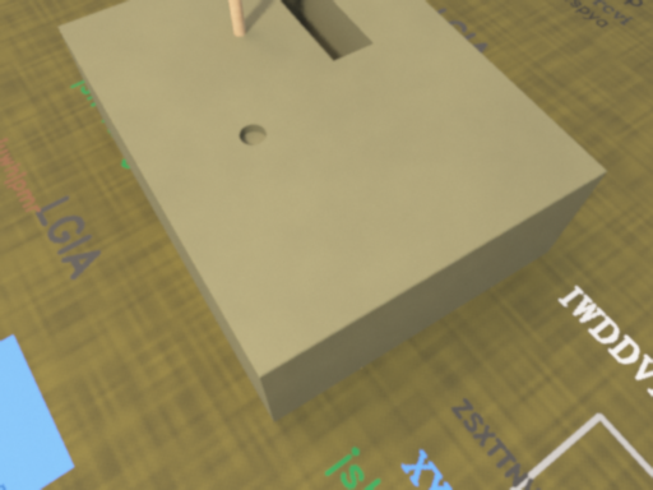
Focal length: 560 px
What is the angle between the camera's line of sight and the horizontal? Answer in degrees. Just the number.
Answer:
61
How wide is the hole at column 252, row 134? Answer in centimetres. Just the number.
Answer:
1.2
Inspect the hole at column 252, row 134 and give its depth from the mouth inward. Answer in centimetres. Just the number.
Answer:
0.5
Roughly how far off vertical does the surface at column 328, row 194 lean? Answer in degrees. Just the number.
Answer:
90
